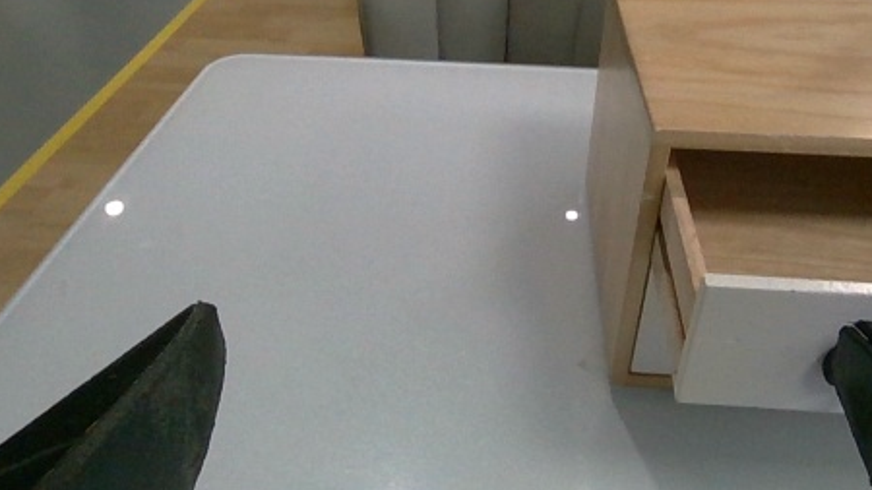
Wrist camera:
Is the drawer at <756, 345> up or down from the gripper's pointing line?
down
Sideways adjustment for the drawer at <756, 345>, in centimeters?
right: 12.9 centimeters
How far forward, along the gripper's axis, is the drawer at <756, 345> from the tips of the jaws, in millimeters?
189 millimeters
